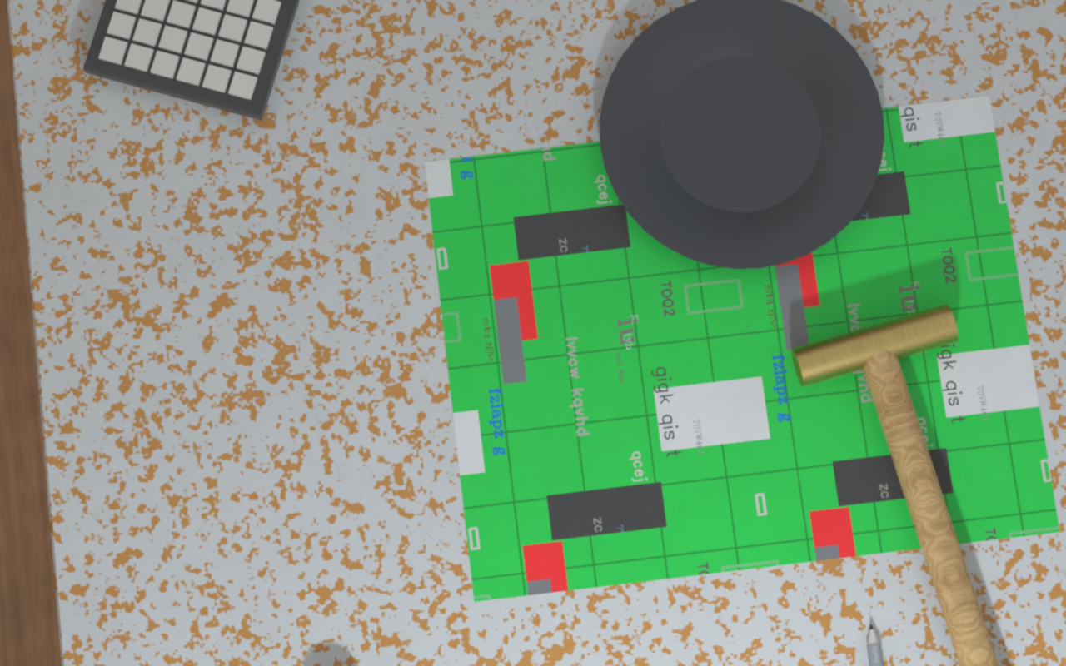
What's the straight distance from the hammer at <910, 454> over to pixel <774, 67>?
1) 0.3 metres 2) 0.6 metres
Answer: 1) 0.3 metres
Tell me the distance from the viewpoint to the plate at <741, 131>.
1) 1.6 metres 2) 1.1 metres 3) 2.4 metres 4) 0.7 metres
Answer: 1) 1.6 metres
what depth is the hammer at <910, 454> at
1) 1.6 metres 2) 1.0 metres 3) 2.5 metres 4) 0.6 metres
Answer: 1) 1.6 metres
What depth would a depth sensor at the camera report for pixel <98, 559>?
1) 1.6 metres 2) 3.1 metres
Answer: 1) 1.6 metres
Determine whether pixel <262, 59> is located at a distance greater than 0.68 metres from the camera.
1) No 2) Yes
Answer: 2) Yes
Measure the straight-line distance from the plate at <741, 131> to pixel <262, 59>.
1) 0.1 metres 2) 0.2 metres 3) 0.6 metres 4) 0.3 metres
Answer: 4) 0.3 metres
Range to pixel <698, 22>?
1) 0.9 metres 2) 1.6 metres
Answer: 2) 1.6 metres
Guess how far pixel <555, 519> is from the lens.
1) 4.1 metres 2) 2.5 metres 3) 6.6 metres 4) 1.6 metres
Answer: 4) 1.6 metres
